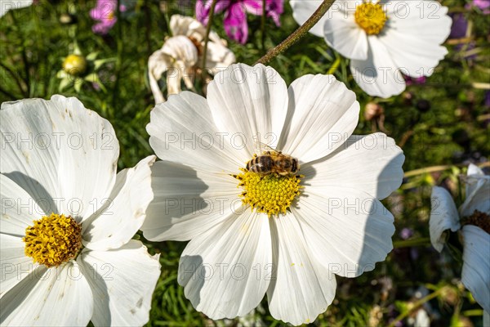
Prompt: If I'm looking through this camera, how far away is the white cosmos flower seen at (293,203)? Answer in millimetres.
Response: 177 millimetres

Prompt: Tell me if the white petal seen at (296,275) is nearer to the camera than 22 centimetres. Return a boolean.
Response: True

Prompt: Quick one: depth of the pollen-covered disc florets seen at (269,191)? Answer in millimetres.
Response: 174 millimetres

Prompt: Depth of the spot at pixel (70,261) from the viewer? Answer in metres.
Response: 0.163 metres

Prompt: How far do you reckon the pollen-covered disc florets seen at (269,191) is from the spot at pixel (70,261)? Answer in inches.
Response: 2.1 inches

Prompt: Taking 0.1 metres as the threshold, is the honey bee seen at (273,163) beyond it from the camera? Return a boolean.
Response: True

